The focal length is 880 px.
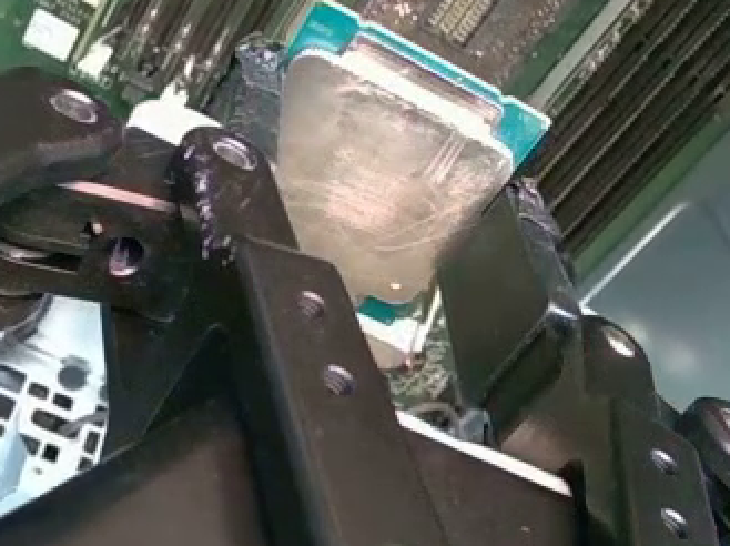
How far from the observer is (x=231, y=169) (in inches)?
4.22

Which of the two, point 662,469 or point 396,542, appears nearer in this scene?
point 396,542

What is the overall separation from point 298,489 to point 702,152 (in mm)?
236

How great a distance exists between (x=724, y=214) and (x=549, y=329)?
0.505 feet

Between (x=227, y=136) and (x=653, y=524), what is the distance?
0.220 feet

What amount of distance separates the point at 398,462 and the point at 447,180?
81 millimetres

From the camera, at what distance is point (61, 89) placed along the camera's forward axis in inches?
4.01

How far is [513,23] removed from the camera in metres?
0.24

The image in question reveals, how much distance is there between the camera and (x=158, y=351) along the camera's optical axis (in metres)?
0.10

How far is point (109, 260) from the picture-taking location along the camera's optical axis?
10.4 centimetres

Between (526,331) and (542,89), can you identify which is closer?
(526,331)

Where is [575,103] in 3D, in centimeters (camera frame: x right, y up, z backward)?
(6.1, 4.9, -25.6)

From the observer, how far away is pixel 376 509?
6.8 cm

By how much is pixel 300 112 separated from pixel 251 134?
0.02 meters

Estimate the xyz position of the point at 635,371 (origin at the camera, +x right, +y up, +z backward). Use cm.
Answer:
(3.5, -1.3, -11.8)

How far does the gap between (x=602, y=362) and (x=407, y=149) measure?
0.05 meters

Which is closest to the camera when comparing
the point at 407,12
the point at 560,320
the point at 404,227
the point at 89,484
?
the point at 89,484

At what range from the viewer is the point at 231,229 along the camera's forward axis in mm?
96

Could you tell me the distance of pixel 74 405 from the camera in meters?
0.34

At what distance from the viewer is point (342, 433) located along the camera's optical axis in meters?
0.07

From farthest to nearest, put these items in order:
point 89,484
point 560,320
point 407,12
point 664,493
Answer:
1. point 407,12
2. point 560,320
3. point 664,493
4. point 89,484

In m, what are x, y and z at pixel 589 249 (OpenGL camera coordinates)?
(0.073, 0.008, -0.291)

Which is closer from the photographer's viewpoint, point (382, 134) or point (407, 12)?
point (382, 134)
